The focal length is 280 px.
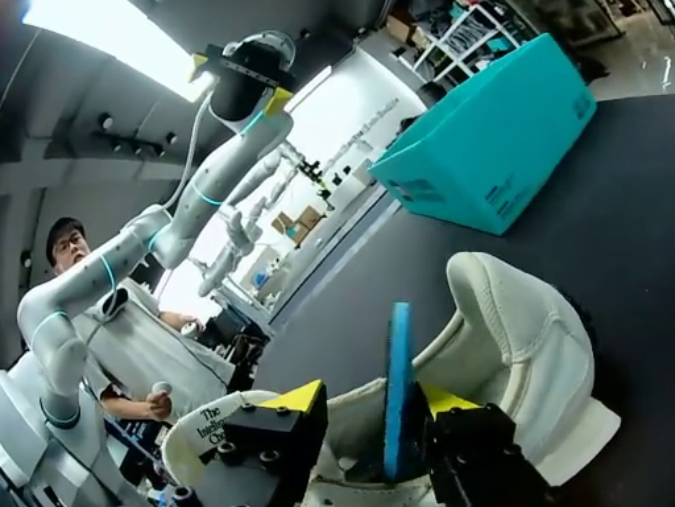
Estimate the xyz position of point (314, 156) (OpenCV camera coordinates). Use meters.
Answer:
(-0.425, -1.674, 4.587)

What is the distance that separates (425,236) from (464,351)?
0.349m

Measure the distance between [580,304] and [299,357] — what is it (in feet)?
1.739

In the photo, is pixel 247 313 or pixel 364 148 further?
pixel 364 148

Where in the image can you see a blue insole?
(397, 367)

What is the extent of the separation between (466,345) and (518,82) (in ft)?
1.014

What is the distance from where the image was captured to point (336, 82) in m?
4.293

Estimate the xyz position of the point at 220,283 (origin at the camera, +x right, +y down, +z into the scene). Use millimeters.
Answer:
(-853, 197, 1886)

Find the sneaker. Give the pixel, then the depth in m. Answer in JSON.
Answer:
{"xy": [509, 338], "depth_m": 0.082}

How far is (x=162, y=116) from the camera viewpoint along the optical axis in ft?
9.190

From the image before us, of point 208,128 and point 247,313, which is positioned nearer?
point 247,313

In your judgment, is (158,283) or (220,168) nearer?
(220,168)

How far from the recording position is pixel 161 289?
16.126 feet

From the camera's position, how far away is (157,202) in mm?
4357

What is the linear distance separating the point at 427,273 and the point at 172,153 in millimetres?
4452

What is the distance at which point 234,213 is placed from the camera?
140.9 centimetres

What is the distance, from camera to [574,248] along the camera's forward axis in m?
0.171

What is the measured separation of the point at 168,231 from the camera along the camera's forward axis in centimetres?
59.5

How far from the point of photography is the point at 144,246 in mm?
579
